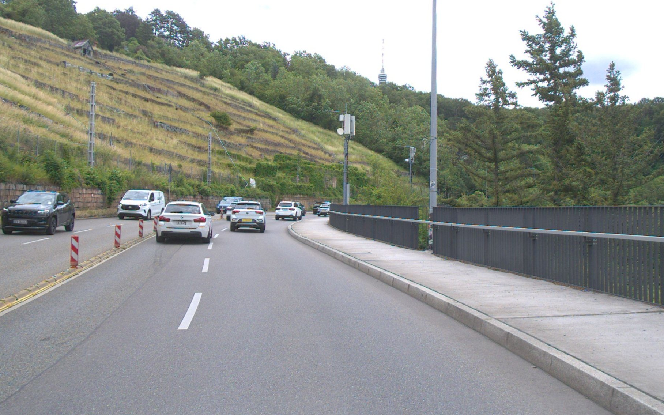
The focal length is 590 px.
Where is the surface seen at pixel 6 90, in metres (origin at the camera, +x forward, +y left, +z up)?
(50.10, 27.38, 9.41)

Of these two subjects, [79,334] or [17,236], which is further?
[17,236]

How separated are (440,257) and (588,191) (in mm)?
8813

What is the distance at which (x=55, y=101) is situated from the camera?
6123 centimetres

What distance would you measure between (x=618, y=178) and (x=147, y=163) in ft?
166

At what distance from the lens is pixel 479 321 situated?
7.40 metres

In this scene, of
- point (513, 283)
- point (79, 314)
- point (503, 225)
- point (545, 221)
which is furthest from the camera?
point (503, 225)

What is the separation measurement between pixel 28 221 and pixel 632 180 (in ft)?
70.7

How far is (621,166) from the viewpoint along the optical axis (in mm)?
16244

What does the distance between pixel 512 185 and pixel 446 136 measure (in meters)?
4.71

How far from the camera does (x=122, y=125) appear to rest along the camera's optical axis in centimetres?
7510

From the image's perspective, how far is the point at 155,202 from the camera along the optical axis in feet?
135

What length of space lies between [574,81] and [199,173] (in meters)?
52.0

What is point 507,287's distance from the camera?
963cm

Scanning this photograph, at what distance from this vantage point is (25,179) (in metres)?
29.8

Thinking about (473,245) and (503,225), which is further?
(473,245)

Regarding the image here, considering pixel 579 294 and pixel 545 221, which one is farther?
pixel 545 221

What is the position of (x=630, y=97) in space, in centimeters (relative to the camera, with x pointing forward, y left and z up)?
(1796, -919, 324)

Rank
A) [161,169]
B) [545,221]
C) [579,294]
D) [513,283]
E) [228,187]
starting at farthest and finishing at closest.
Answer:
[228,187] > [161,169] > [545,221] > [513,283] > [579,294]

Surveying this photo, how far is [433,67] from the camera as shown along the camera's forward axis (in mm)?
17773

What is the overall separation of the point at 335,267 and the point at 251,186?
66.6 meters

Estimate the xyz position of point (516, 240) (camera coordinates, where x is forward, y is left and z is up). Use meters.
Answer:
(12.14, -3.82, -0.65)

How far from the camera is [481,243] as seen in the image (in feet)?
45.2
